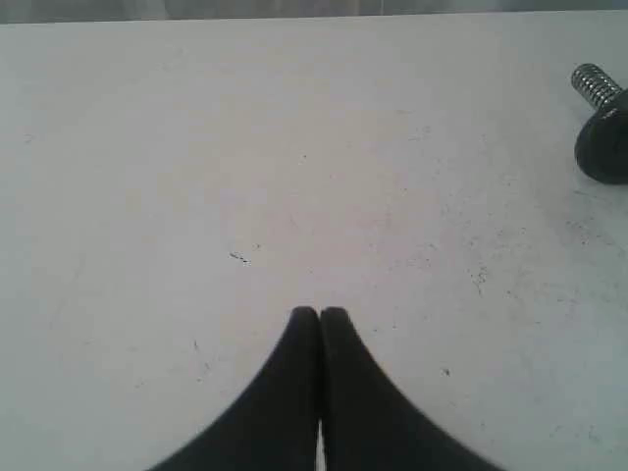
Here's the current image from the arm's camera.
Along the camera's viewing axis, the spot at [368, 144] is 16.5 inches out.
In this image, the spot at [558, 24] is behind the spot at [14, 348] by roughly 15.3 inches.
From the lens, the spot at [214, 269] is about 11.9 inches away.
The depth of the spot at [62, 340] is 10.3 inches.
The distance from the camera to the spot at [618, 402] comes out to 9.3 inches.
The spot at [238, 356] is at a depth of 10.1 inches.
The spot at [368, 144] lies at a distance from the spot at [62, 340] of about 10.7 inches.
